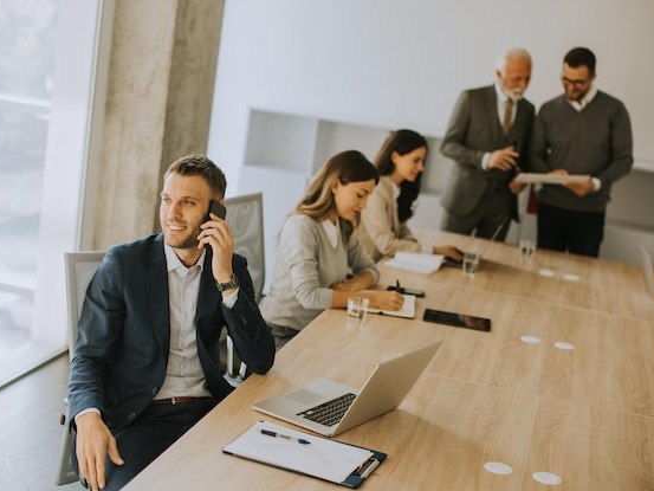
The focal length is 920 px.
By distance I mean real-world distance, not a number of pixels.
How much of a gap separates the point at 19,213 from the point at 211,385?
2.24 metres

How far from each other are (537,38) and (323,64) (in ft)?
5.29

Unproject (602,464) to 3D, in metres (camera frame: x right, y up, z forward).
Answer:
(0.75, -0.60, 2.52)

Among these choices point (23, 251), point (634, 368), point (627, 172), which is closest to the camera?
point (634, 368)

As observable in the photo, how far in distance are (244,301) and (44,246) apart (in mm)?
2431

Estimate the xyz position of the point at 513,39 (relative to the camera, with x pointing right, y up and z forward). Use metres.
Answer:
(1.38, 1.52, 6.83)

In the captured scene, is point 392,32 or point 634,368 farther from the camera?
point 392,32

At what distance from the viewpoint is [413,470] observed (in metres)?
2.26

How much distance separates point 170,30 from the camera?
185 inches

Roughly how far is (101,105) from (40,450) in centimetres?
186

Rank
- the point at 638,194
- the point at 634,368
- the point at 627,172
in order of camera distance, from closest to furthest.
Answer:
the point at 634,368, the point at 627,172, the point at 638,194

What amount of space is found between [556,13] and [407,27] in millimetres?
1091

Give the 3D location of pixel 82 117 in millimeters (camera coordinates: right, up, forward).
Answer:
(-1255, 655, 4706)

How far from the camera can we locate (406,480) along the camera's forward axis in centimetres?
220

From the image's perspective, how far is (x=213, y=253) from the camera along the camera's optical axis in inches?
108

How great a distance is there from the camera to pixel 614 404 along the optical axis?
3.05 m

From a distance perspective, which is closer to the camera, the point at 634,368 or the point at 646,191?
the point at 634,368

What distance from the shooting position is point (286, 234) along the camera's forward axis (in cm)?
382

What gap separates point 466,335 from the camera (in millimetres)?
3599

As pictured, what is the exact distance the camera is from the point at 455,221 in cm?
611

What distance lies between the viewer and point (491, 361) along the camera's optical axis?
331 centimetres

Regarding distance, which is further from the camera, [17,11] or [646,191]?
[646,191]

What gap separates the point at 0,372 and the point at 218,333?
2082 millimetres
